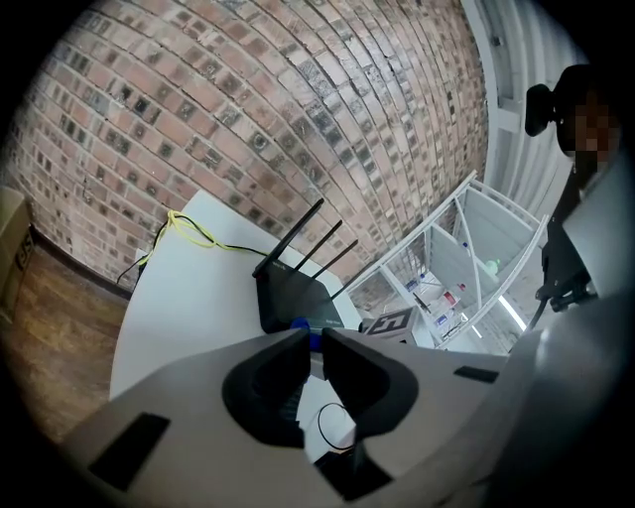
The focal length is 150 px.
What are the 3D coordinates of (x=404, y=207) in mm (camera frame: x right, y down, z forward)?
(486, -247, 754)

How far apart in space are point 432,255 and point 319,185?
1.265 metres

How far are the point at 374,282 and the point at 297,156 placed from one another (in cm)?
112.8

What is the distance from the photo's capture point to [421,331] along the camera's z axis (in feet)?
0.437

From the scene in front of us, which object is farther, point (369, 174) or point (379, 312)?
point (379, 312)

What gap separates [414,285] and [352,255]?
0.673 m

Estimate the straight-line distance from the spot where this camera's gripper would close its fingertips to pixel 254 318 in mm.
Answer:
200

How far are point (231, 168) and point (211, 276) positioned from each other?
330mm

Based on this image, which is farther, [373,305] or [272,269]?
[373,305]

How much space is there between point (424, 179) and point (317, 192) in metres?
0.626

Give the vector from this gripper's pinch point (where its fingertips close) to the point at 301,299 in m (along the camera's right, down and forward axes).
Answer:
(-0.046, 0.057, 0.228)

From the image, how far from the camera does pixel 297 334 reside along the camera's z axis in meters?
0.094

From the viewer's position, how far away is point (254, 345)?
0.072 m

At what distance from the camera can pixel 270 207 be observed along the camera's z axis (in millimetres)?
504

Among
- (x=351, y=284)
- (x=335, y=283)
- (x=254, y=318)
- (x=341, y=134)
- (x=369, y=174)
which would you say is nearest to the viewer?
(x=254, y=318)

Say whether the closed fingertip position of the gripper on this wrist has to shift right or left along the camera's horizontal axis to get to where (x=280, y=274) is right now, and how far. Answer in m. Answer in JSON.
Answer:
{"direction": "left", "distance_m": 0.095}

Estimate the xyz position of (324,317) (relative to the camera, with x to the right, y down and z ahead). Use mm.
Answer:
(19, 167, 364)

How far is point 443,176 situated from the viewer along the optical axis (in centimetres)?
70.2

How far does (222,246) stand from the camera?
11.94 inches

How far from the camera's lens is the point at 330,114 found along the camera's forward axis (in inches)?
14.38

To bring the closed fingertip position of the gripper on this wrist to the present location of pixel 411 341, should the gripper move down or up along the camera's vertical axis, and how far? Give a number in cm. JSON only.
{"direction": "down", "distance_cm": 3.1}

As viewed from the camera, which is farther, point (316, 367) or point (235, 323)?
point (235, 323)

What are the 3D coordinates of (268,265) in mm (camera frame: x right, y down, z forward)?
(-110, 30, 325)

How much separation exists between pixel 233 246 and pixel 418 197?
3.071 ft

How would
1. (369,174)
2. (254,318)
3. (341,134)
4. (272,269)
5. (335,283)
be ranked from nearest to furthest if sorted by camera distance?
(254,318) < (272,269) < (341,134) < (369,174) < (335,283)

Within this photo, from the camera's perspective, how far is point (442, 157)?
0.608 m

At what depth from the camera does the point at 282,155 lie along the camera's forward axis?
1.331 ft
